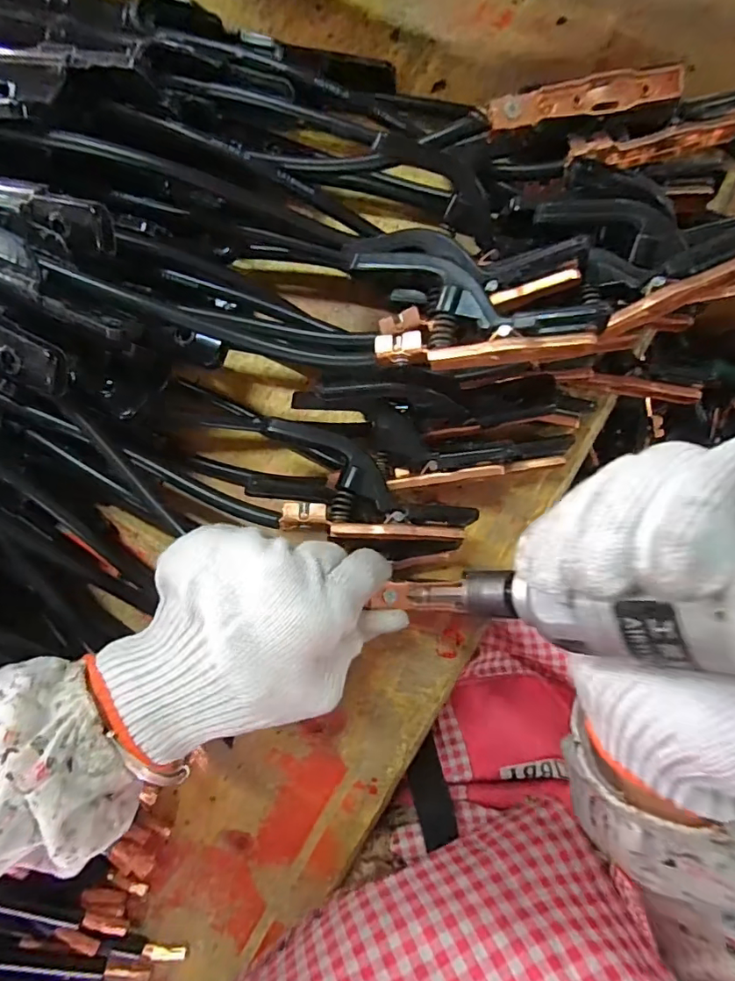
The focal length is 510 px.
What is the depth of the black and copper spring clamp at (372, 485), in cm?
26.1
